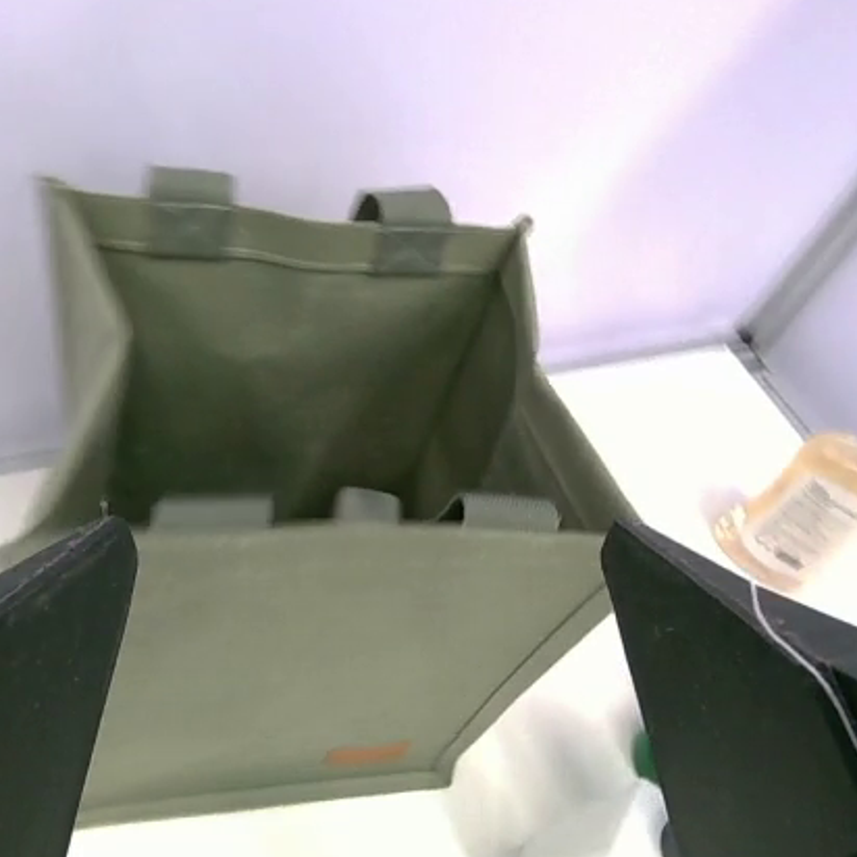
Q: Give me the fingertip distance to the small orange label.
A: 37.2 centimetres
